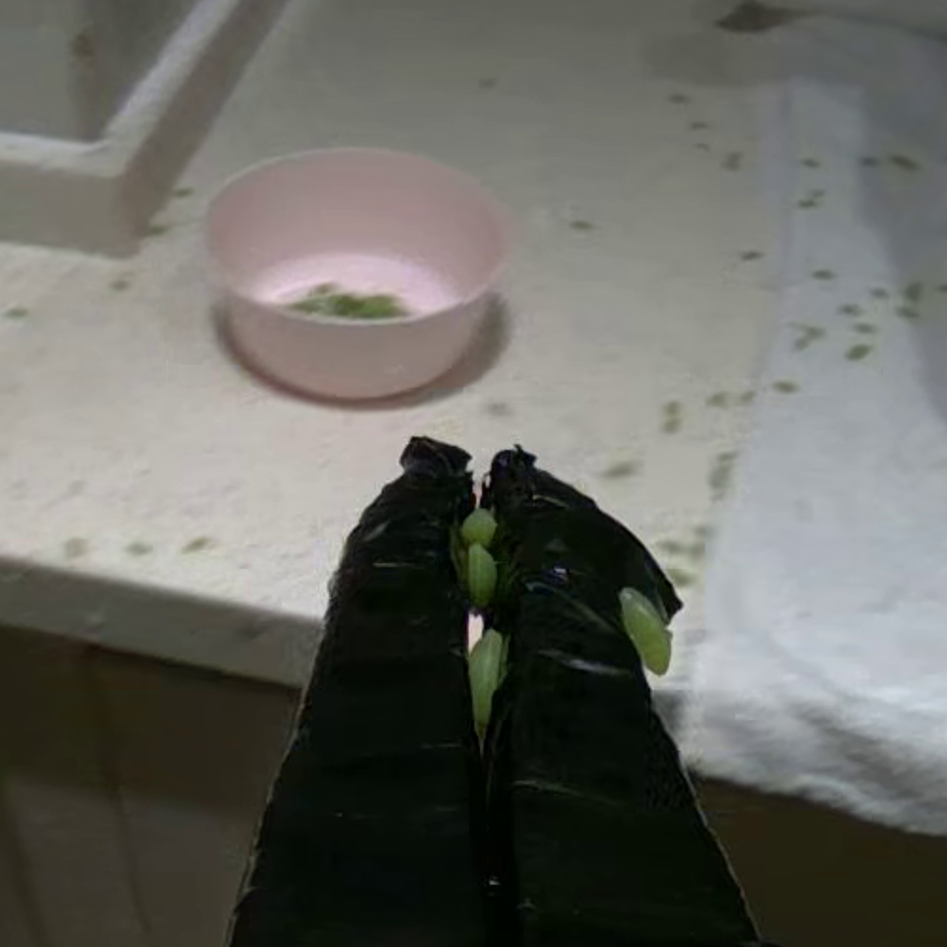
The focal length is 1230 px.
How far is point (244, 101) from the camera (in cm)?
61.8
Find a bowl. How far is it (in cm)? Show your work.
Location: (354, 227)
Opposite edges: (216, 275), (498, 275)
Apparent span = 498 - 216 = 282 px
Actual span ~ 11.1 cm
Distance = focal length * actual span / apparent span = 1230 * 11.1 / 282 = 48.4 cm
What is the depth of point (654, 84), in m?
0.640
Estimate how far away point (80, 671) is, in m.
0.471
